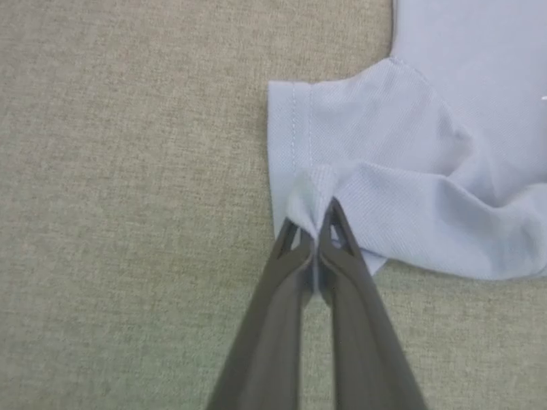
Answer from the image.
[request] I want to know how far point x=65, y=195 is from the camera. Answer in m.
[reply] 0.138 metres or so.
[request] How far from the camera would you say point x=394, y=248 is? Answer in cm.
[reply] Somewhere near 13.7 centimetres.
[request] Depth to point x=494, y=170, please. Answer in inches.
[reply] About 6.0 inches.
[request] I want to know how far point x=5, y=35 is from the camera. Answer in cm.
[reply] I'd estimate 14.9 centimetres.
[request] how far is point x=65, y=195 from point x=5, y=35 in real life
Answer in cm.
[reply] approx 8.1 centimetres
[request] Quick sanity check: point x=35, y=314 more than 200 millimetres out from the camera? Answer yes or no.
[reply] No
